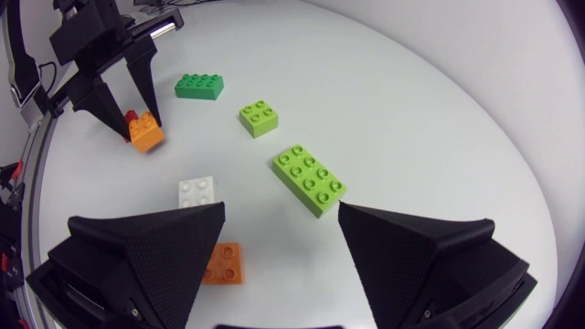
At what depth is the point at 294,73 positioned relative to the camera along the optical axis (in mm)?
307

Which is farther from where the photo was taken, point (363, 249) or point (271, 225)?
point (271, 225)

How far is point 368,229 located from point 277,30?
0.476 meters

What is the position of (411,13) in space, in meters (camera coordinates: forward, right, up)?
(0.387, 0.343, 0.380)

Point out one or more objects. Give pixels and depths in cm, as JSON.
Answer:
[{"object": "dark green brick", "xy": [200, 86], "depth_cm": 24.8}]

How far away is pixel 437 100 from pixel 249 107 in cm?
33.8

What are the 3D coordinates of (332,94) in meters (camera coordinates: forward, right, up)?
(0.278, 0.066, 0.083)

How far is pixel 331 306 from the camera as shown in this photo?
0.415 ft

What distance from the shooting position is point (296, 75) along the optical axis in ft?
0.999

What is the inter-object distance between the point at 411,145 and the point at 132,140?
31.7cm

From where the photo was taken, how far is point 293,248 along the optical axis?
0.156m

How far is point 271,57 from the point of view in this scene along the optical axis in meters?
0.340

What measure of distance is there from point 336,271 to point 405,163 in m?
0.147

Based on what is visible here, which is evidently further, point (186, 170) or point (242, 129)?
point (242, 129)

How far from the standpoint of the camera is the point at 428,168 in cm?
21.0

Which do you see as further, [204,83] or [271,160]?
[204,83]

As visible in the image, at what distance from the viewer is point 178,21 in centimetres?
14.8

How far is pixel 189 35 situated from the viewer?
0.421 metres
